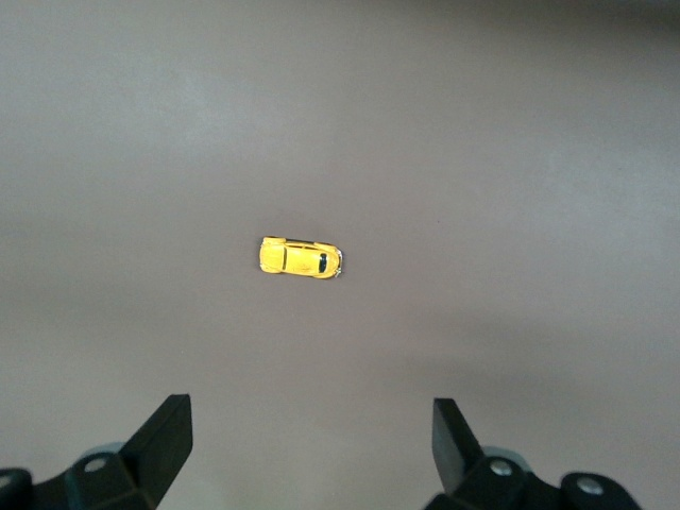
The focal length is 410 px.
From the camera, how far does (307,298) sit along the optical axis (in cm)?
57.3

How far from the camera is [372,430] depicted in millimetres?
598

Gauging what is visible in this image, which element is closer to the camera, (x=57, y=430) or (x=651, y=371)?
(x=651, y=371)

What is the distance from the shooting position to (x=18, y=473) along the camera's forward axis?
0.138 meters

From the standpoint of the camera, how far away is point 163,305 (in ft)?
1.912

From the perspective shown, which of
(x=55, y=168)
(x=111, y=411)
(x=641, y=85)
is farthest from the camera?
(x=111, y=411)

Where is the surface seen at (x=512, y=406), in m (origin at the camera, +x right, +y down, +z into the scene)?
(0.243, 0.214, 0.583)

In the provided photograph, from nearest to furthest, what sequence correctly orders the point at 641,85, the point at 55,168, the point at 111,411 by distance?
the point at 641,85
the point at 55,168
the point at 111,411

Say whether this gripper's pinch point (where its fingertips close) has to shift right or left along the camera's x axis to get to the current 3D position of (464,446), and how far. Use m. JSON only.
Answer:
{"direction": "right", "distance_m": 0.045}

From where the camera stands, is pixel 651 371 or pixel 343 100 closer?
pixel 343 100

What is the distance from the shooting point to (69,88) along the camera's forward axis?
54.2 centimetres

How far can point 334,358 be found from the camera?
1.917 feet

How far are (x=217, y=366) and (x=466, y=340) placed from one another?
1.173 ft

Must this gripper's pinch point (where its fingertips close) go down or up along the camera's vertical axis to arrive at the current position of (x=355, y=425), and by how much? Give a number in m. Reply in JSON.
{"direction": "down", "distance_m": 0.187}

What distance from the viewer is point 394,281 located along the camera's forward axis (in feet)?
1.851

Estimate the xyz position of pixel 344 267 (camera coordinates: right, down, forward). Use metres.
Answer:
(0.003, 0.014, 0.565)

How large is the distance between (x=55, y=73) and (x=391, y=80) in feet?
1.455

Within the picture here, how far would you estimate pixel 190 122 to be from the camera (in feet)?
1.780

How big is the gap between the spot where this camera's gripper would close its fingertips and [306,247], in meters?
0.380

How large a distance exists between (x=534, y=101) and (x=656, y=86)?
150mm

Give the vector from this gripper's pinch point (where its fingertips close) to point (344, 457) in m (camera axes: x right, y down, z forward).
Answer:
(0.014, 0.238, 0.442)

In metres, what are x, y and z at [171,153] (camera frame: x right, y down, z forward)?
(-0.230, -0.139, 0.550)

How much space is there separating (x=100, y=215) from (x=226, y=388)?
11.90 inches

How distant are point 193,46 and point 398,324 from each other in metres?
0.458

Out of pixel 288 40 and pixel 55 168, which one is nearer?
pixel 288 40

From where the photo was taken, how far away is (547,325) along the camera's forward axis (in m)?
0.564

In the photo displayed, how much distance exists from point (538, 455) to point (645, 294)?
272 mm
